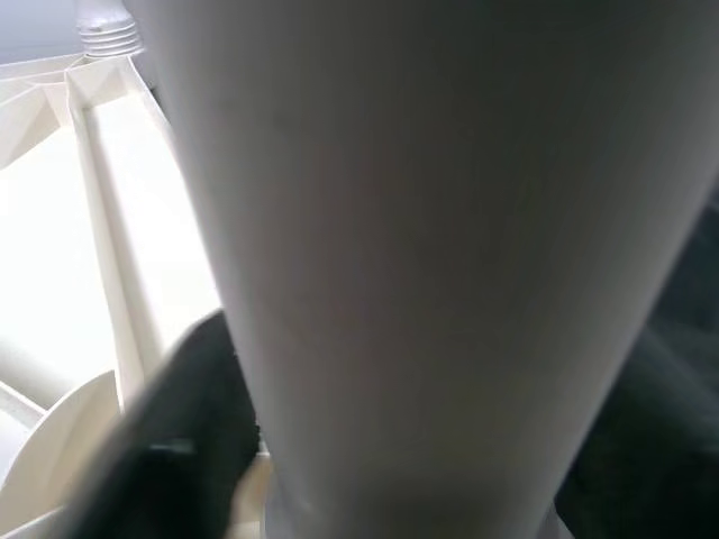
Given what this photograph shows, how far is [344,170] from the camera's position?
0.05 metres

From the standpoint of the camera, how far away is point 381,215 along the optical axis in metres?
0.05

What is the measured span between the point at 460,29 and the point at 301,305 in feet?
0.11

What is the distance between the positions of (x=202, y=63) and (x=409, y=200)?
27 millimetres

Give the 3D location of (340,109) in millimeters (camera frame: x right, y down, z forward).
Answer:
(-2, -15, 44)

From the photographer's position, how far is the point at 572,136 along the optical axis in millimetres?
44

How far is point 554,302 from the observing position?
0.05 meters

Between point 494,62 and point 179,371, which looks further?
point 179,371

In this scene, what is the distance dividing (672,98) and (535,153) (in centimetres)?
1.5

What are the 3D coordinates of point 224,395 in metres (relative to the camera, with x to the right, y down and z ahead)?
(-0.018, 0.018, 0.062)

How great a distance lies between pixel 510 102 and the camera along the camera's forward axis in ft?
0.14

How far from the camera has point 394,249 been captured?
0.05 meters

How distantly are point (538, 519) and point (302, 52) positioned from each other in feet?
0.22

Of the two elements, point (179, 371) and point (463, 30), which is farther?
point (179, 371)

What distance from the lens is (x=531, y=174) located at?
0.04 metres

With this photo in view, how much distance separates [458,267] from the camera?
4.9cm

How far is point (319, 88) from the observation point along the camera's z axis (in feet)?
0.14

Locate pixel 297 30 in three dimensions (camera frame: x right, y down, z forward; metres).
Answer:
(-0.006, -0.022, 0.042)
